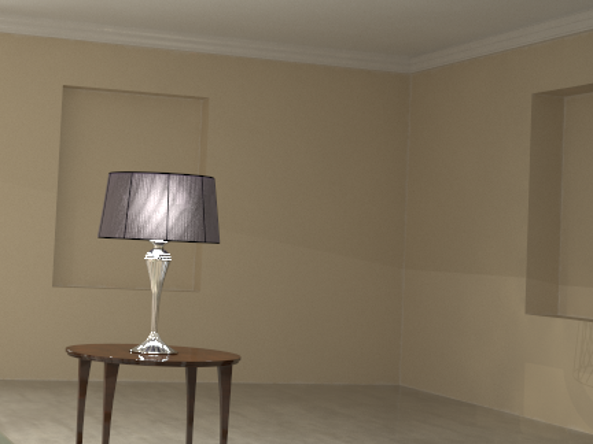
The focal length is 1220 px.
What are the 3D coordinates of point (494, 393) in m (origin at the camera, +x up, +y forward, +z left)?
(-1.06, 7.79, -1.22)

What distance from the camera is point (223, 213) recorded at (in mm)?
8344

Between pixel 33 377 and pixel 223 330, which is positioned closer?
pixel 33 377

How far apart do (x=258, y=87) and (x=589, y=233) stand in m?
2.45

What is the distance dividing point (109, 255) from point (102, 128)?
0.87m

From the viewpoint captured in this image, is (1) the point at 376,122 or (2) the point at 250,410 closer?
(2) the point at 250,410

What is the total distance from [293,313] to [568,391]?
7.00 ft

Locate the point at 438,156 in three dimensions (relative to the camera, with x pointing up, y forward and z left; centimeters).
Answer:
(45, 854, -97)

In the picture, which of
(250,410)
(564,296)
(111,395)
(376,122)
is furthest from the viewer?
(376,122)

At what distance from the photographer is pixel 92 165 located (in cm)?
812

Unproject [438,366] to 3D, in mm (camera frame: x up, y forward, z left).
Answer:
(-972, 8415, -945)

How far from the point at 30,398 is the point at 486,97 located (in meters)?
3.47

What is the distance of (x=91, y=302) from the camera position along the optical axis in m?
7.96

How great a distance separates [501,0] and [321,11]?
108 cm

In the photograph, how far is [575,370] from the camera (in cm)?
707

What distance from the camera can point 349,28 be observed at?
7.84m

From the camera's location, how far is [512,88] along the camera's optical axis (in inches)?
305

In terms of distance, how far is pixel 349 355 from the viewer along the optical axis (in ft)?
28.6

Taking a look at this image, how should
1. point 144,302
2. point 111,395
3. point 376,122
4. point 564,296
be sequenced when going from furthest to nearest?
point 376,122, point 144,302, point 564,296, point 111,395

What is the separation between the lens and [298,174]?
8572 millimetres

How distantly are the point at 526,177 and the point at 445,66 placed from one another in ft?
4.19

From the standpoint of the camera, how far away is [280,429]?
6332mm

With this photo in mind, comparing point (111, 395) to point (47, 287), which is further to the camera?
point (47, 287)
